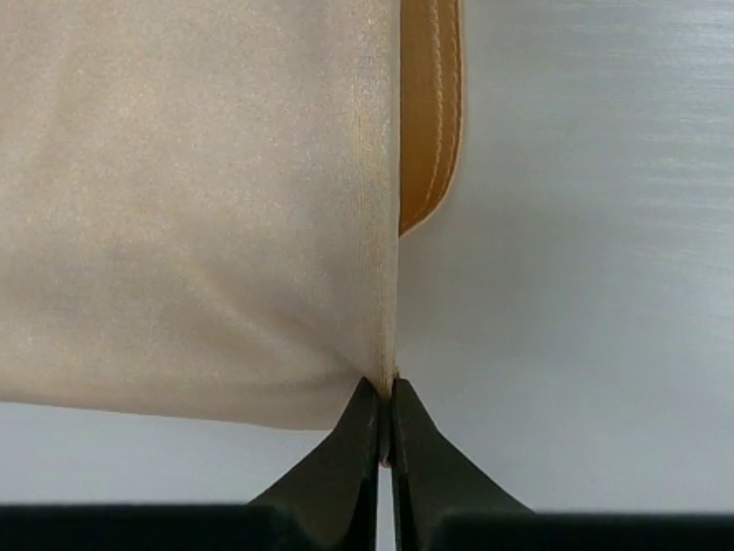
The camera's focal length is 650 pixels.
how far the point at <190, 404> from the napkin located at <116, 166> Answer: 7.4 cm
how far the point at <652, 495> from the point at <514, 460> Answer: 3.8 cm
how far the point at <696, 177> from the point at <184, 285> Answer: 13.4 cm
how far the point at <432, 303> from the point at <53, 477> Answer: 16.5 cm
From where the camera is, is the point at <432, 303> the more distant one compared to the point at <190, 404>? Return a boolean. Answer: False
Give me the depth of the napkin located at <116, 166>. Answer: 18.1 cm
